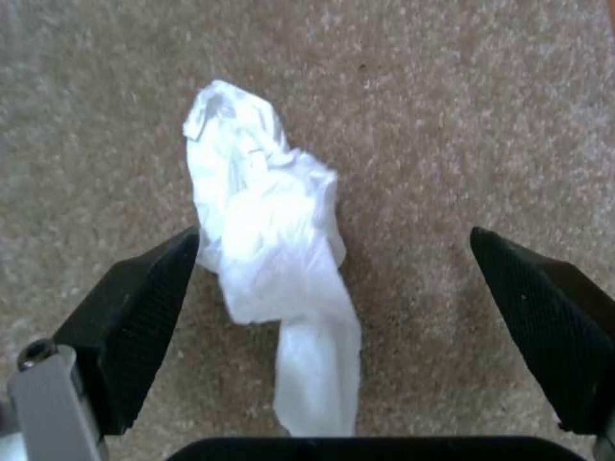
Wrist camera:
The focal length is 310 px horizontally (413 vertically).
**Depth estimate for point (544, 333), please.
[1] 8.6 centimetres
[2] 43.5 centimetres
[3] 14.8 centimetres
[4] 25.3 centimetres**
[1]

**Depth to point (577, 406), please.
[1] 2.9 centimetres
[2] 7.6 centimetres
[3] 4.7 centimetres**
[2]

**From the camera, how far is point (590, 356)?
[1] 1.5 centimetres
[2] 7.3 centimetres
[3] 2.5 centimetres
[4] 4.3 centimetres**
[2]

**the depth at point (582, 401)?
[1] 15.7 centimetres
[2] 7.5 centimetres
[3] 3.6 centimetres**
[2]

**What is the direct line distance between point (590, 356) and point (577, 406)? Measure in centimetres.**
1.1 centimetres

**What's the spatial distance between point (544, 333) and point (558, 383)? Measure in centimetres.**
1.0 centimetres

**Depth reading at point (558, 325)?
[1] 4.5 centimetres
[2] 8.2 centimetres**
[2]

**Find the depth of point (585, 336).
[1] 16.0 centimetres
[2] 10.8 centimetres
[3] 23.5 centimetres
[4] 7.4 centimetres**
[4]

